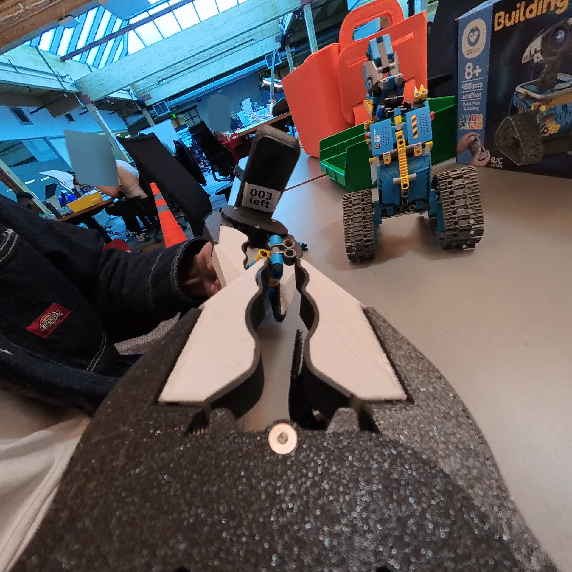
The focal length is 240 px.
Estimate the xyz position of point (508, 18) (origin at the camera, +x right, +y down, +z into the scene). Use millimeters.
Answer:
(293, -352, 316)

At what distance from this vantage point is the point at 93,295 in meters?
0.366

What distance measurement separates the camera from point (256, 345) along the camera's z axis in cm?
7.9

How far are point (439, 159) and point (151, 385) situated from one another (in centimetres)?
66.9

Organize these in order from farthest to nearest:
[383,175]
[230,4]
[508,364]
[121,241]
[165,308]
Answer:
1. [230,4]
2. [121,241]
3. [165,308]
4. [383,175]
5. [508,364]

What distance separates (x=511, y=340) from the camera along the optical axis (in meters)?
0.199

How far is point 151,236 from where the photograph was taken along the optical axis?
137.26 inches

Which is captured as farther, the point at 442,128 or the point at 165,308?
the point at 442,128

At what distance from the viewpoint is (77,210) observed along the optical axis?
280.3cm

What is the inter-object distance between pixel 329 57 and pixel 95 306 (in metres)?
0.732

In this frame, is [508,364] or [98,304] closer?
[508,364]

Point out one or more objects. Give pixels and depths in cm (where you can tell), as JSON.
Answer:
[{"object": "product box", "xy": [526, 93], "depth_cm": 33.6}, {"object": "built tracked robot model", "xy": [402, 173], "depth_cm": 28.0}, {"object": "green bin", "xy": [343, 155]}, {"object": "assembly", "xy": [275, 263], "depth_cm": 13.9}, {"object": "orange carrier", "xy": [318, 93], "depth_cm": 64.7}]

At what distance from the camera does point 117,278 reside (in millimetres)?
363

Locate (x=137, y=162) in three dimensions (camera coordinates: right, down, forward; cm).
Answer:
(-62.4, -51.9, 100.8)

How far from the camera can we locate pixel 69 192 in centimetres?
324.1

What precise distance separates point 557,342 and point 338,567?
254 mm

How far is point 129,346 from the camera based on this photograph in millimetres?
1322

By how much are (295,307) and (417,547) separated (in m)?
0.279
